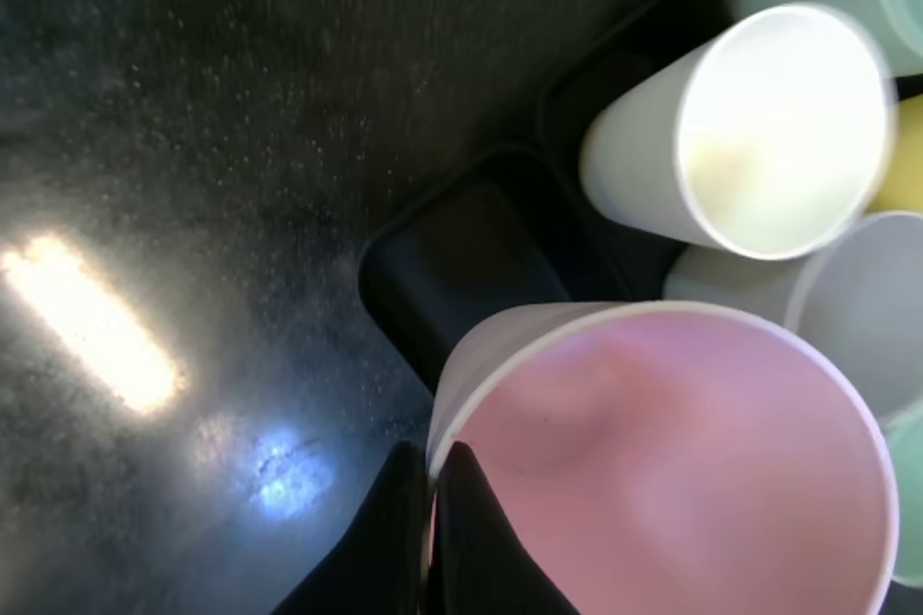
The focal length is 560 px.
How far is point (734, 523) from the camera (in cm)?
10.9
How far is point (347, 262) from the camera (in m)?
0.229
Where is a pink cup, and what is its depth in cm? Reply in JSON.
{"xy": [670, 433], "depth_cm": 12.6}
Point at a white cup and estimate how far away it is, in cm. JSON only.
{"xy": [864, 298], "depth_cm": 20.0}
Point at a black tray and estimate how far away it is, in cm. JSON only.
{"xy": [491, 248], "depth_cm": 24.0}
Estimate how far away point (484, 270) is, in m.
0.241
